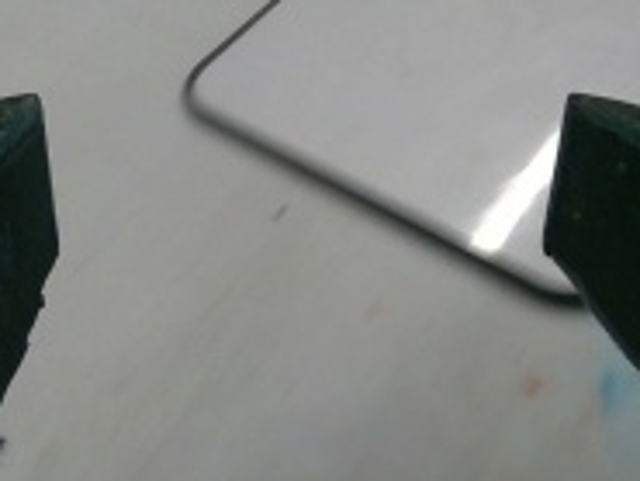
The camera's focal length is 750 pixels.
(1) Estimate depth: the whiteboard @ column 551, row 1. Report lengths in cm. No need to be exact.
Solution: 24
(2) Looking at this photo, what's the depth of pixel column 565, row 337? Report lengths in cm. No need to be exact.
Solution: 18
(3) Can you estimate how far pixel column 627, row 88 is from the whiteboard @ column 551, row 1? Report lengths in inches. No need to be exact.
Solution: 2
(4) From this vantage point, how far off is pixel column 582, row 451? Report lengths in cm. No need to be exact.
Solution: 16
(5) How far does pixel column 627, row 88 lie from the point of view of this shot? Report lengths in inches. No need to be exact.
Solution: 8
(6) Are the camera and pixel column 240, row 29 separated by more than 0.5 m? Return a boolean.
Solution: False
